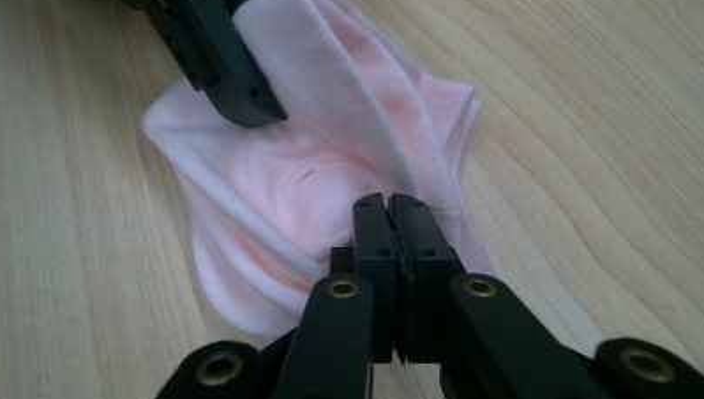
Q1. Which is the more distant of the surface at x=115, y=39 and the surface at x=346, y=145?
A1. surface at x=115, y=39

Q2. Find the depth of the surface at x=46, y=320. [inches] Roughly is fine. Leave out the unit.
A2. 4

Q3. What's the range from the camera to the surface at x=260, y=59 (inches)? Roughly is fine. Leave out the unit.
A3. 4

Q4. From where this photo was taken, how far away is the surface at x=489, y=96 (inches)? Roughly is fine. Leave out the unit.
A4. 6

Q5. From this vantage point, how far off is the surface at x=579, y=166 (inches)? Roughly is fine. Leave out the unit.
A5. 5

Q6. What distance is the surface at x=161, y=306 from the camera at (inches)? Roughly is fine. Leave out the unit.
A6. 4

